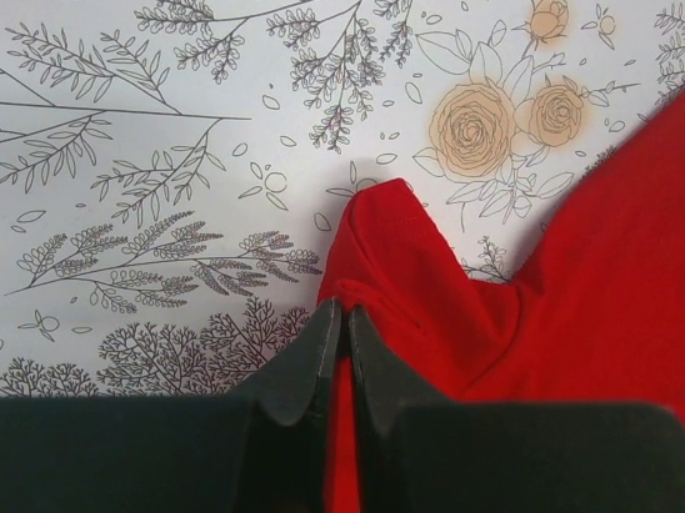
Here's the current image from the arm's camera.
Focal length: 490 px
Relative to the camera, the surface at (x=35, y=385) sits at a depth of 181 millimetres.
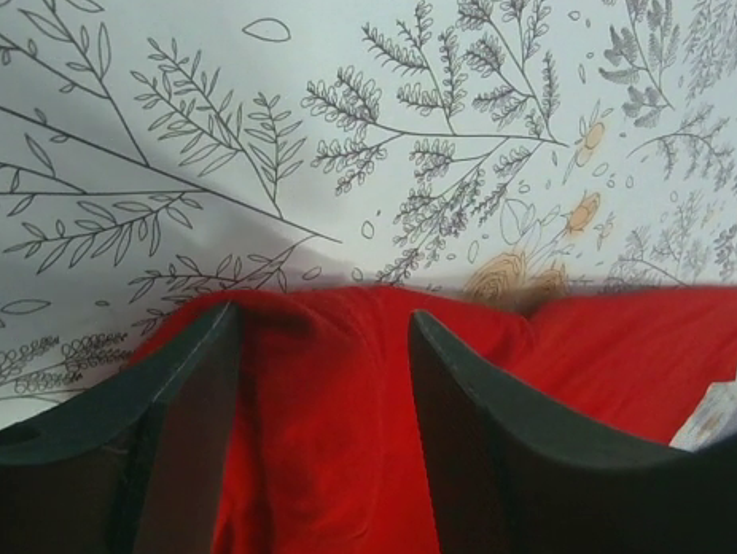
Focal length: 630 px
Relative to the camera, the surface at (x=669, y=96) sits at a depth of 256 millimetres.
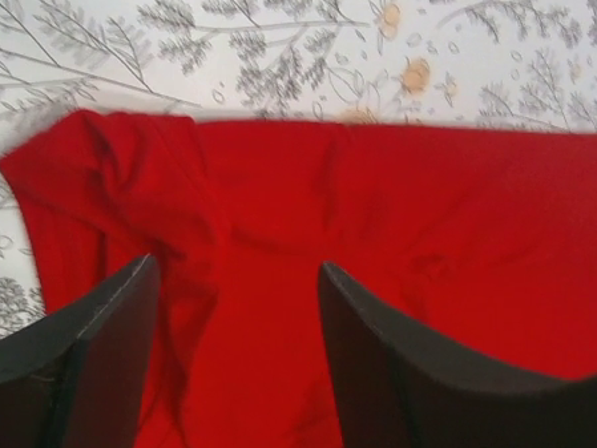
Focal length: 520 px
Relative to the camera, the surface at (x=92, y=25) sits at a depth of 200 millimetres.
